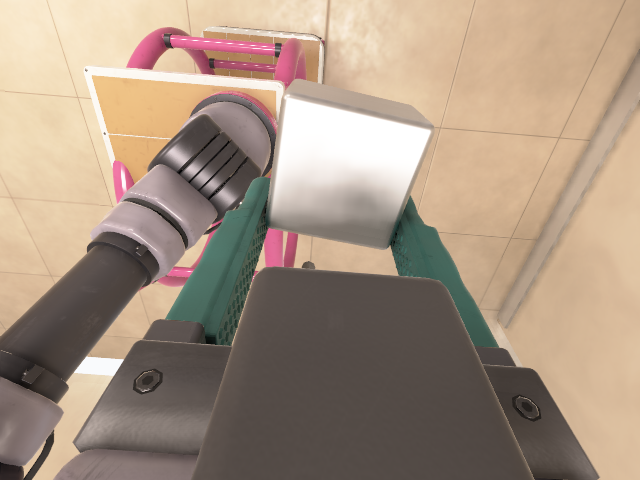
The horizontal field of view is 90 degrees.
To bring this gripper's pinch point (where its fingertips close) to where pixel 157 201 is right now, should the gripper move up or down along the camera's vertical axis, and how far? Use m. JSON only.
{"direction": "up", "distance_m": 0.024}

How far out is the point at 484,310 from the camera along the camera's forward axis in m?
2.276

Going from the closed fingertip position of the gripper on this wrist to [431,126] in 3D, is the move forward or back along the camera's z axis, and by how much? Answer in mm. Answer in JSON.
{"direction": "back", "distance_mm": 56}

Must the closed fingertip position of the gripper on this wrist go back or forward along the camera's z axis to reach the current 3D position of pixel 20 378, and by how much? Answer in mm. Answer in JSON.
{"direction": "forward", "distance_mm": 86}

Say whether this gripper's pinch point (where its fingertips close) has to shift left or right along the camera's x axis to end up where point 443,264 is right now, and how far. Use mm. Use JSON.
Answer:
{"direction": "right", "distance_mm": 37}

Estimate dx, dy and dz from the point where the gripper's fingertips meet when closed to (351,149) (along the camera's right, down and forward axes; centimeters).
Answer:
(0.6, -1.0, -5.2)

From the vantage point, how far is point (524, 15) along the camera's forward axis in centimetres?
134.1

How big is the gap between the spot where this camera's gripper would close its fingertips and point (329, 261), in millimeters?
1923

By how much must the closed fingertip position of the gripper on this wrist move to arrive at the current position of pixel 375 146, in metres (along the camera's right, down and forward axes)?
(0.014, -0.011, -0.053)

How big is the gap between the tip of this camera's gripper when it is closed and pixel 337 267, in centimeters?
195.4

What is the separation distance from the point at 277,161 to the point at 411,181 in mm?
51

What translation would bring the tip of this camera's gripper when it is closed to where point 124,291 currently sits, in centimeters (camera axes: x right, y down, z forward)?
(-21.5, 7.7, 17.6)

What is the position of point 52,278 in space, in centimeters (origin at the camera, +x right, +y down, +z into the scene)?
(-187.6, 27.0, 224.6)

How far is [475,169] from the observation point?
1.712m

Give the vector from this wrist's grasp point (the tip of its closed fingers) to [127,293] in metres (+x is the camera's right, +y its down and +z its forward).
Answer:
(-0.214, 0.080, 0.180)

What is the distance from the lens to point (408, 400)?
3.4cm

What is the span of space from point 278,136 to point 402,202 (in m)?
0.053

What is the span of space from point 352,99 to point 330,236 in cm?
5.4

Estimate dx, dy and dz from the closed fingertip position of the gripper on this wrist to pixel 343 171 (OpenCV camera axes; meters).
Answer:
(0.004, -0.003, -0.048)

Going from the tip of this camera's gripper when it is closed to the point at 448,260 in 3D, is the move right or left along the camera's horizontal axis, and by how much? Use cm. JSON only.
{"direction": "right", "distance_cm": 3.9}
